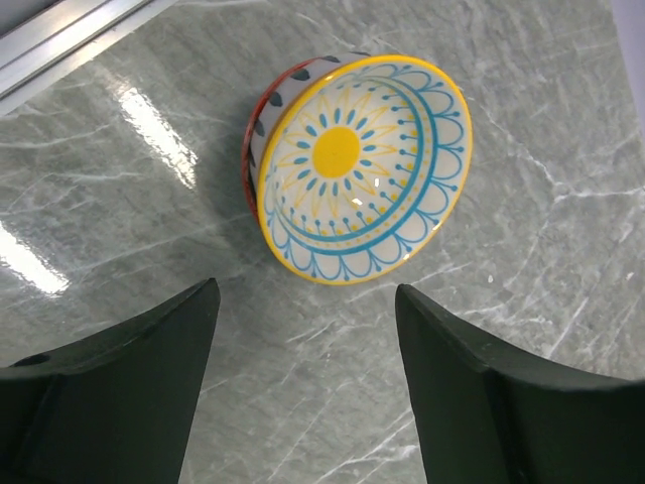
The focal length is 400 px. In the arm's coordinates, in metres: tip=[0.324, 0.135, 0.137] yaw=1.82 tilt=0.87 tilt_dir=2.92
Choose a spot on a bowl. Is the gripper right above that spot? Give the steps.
Bowl: pixel (361, 148)
Where the gripper would land: (224, 248)
Error right in the image ≈ 0.071 m
Error up in the image ≈ 0.063 m
Image right, in the arm's axes = (cos(yaw), sin(yaw)) = (cos(1.82), sin(1.82)) = (-0.247, 0.969)
Image up, in the arm's axes = (-sin(yaw), cos(yaw)) = (-0.969, -0.247)
Move = error right * image right + error up * image up = 0.071 * (-0.247, 0.969) + 0.063 * (-0.969, -0.247) = (-0.079, 0.053) m
Goal = tip + move = (0.324, 0.135) + (-0.079, 0.053) = (0.245, 0.188) m
Length of the move = sqrt((-0.079)^2 + 0.053^2) = 0.095 m
Lined up (within 0.02 m)? 0.095 >= 0.02, so no
